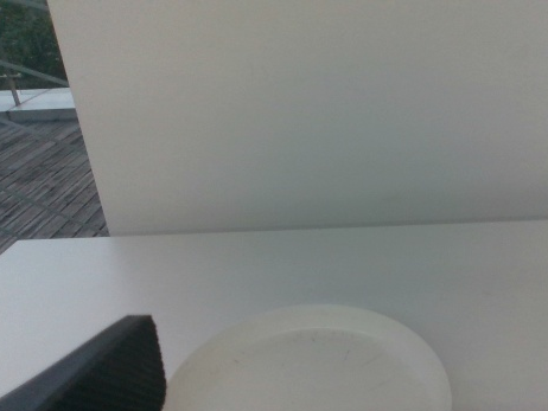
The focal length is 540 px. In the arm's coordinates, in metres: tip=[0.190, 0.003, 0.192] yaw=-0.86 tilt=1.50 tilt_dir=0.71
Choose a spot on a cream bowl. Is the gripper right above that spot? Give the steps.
Cream bowl: pixel (314, 367)
Where the gripper would land: below the image
Offset right in the image ≈ -0.032 m
Offset up in the image ≈ 0.204 m
Image right, in the arm's axes = (cos(yaw), sin(yaw)) = (cos(-0.86), sin(-0.86)) = (0.652, -0.758)
Image up, in the arm's axes = (-sin(yaw), cos(yaw)) = (0.758, 0.652)
Move = offset right · image right + offset up · image up = -0.032 · (0.652, -0.758) + 0.204 · (0.758, 0.652) = (0.134, 0.157) m
Goal = tip + move = (0.190, 0.003) + (0.134, 0.157) = (0.324, 0.160) m
Distance to move = √(0.134² + 0.157²) = 0.206 m
Lined up (within 0.02 m)? 0.206 ≥ 0.02, so no
